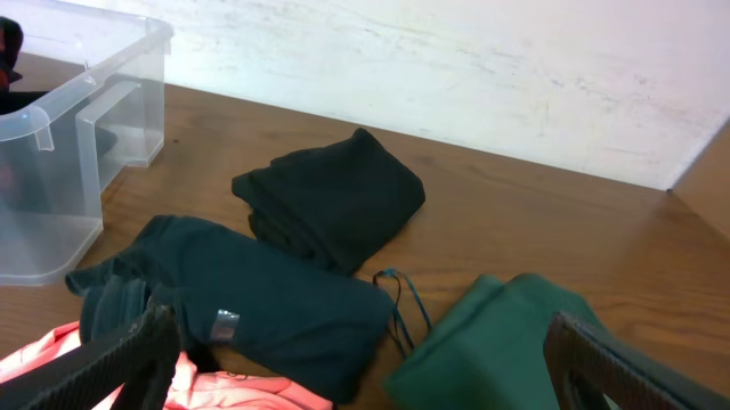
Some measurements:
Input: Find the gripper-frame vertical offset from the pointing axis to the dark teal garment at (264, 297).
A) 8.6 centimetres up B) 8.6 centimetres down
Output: B
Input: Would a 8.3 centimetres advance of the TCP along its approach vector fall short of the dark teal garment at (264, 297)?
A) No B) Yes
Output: B
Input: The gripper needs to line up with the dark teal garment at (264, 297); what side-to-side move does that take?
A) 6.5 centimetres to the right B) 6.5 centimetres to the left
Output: B
